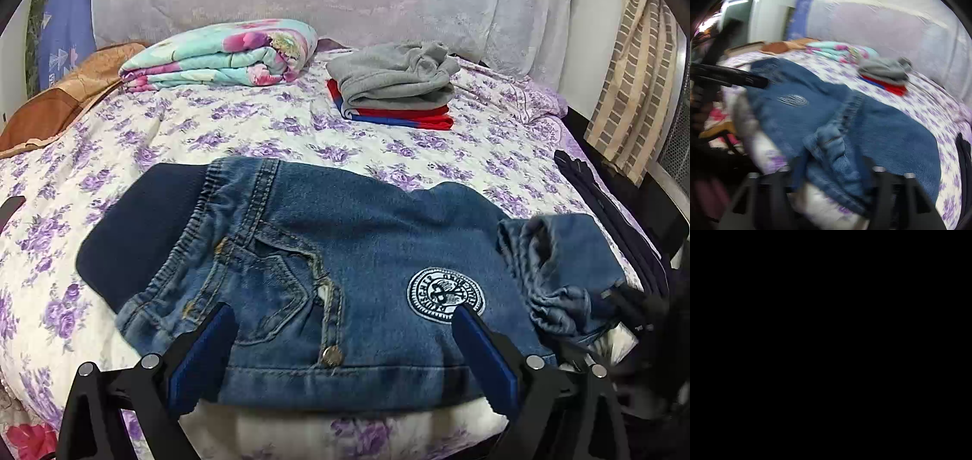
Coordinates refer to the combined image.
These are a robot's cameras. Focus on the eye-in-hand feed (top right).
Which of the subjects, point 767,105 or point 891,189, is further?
point 767,105

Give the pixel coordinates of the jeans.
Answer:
(892, 132)

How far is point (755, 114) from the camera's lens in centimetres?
15.5

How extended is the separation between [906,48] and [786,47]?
0.908 meters

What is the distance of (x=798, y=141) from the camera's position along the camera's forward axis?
0.394ft

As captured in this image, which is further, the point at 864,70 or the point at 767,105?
the point at 864,70

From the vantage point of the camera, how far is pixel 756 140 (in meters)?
0.129

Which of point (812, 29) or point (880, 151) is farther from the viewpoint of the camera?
point (812, 29)

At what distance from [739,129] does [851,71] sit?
1.505ft

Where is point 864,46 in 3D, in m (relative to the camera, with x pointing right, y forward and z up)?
(0.285, 0.761, 0.644)

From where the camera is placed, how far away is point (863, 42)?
0.750m

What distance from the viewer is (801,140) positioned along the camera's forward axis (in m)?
0.120

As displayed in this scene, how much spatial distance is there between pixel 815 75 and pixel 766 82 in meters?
0.121

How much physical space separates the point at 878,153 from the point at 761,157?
15.0 cm

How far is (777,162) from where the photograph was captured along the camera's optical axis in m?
0.112

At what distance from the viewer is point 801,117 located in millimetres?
144

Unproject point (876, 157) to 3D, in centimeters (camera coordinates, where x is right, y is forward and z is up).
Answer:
(5.2, 11.3, -4.3)

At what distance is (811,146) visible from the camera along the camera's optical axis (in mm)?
101
